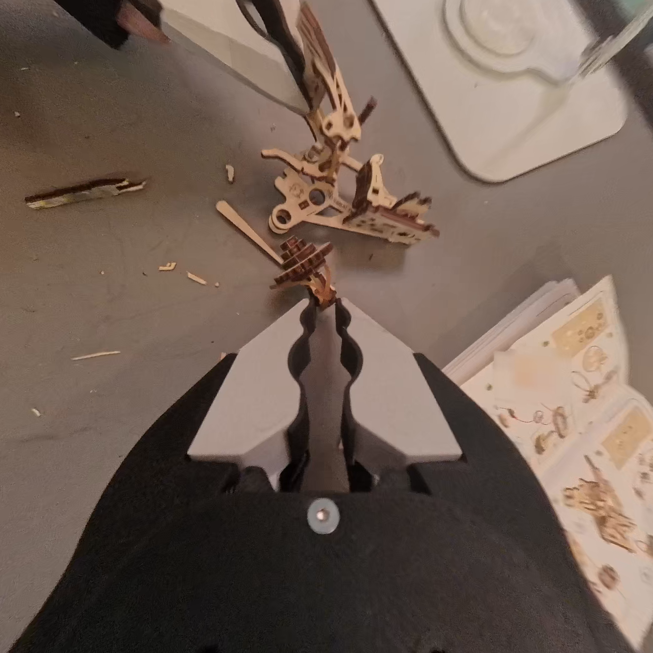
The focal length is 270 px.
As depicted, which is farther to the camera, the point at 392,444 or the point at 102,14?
the point at 102,14

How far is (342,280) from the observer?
0.560 feet

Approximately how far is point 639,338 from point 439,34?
0.270 m

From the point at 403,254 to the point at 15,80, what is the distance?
9.67 inches

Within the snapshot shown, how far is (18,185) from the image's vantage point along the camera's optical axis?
0.485 feet

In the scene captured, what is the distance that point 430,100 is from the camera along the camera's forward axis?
19.5cm

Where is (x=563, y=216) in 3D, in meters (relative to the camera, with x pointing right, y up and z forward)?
(0.177, 0.082, 0.205)

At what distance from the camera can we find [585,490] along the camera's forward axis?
0.169 meters

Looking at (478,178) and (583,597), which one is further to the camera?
(478,178)

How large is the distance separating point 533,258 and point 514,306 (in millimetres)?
41

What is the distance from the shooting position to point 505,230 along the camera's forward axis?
19.5cm

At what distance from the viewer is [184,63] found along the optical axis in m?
0.173

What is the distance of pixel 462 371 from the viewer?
16.4cm

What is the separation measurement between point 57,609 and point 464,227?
0.758 ft

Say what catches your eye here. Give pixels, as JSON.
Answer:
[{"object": "model", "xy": [353, 212]}]

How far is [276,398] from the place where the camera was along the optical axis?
7.7 cm

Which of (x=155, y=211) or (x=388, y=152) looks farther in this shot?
(x=388, y=152)

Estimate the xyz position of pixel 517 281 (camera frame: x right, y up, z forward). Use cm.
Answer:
(13.3, 3.1, 19.1)
